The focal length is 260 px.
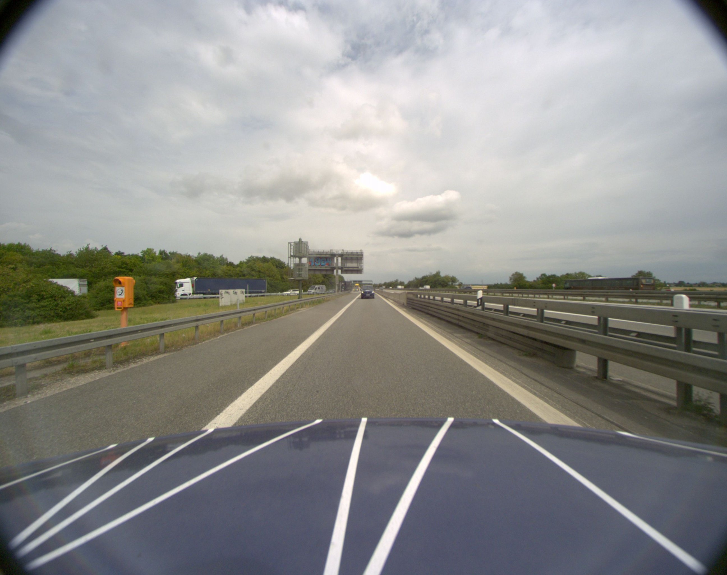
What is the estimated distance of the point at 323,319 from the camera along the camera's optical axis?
1317cm

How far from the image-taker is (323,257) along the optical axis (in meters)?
65.3

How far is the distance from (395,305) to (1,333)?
21.8 metres

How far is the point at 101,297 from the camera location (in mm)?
26387

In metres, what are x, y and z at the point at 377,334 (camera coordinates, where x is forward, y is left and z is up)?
(8.87, -0.43, -1.53)

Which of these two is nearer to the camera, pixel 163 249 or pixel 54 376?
pixel 54 376

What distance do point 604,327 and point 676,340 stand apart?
2.76 ft

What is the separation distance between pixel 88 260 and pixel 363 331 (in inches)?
2533

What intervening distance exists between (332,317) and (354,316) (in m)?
1.29

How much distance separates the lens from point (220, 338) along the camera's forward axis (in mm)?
9027

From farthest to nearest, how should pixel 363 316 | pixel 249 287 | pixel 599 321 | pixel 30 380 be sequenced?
pixel 249 287 → pixel 363 316 → pixel 30 380 → pixel 599 321

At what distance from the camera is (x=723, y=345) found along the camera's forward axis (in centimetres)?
243

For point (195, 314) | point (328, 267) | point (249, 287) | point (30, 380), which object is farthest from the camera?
point (328, 267)

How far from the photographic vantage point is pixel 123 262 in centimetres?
4845

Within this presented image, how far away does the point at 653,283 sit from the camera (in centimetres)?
3611

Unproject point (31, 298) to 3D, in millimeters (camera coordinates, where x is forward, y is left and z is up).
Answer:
(15000, 19572, -472)

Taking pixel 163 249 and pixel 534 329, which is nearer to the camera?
pixel 534 329

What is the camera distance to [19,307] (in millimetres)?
14527

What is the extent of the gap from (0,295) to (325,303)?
20405 mm

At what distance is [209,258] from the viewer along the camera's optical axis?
7148 centimetres

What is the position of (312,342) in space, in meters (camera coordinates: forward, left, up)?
(8.14, 1.68, -1.64)

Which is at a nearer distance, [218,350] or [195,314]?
[218,350]

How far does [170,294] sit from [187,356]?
3568cm
